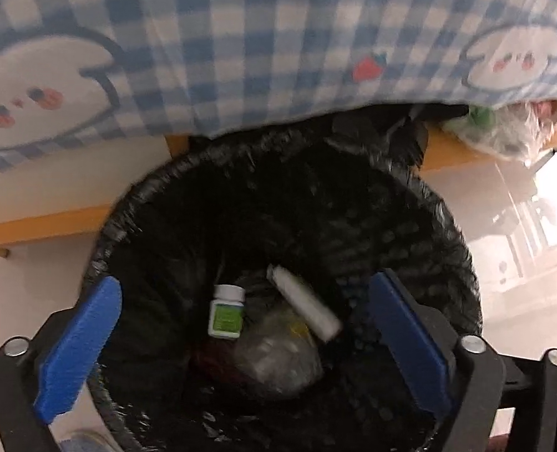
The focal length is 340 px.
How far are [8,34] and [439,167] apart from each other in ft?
1.391

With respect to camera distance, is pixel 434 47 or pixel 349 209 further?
pixel 349 209

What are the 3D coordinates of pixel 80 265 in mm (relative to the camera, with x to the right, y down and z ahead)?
(-303, 68, 465)

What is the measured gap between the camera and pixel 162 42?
0.133 meters

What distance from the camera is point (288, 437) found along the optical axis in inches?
10.47

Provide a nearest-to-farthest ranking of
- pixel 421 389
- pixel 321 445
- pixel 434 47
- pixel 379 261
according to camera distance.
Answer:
pixel 421 389
pixel 434 47
pixel 321 445
pixel 379 261

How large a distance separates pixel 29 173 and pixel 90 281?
0.411ft

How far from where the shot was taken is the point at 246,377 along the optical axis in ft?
1.214

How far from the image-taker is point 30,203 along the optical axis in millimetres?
280

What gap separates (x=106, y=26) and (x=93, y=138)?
0.086 meters

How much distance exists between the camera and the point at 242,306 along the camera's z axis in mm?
415

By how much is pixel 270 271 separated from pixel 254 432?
195 millimetres

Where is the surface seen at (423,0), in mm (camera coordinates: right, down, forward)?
(80, -115, 139)

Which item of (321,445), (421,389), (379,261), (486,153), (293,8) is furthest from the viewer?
(486,153)

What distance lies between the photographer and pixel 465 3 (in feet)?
0.467

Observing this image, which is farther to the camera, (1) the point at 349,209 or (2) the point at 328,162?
(1) the point at 349,209

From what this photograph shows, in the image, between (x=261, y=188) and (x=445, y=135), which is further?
(x=445, y=135)

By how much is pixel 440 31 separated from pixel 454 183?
0.468 metres

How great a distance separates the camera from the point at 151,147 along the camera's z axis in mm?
256

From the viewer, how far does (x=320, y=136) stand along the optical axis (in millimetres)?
253

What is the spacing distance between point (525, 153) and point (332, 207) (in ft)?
0.916

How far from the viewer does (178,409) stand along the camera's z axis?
0.240 meters

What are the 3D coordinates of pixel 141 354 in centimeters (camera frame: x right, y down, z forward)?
(-10.7, 10.7, 24.6)
